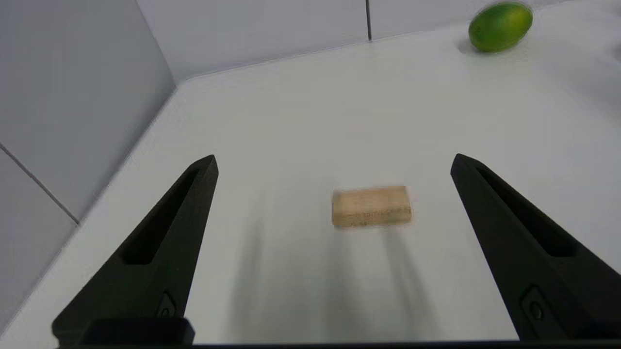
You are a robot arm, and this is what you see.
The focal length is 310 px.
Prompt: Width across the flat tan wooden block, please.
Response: roughly 3.3 cm

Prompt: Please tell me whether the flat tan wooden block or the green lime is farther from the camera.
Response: the green lime

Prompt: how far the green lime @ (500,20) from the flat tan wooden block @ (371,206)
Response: roughly 35.8 cm

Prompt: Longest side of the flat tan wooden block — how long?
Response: roughly 6.1 cm

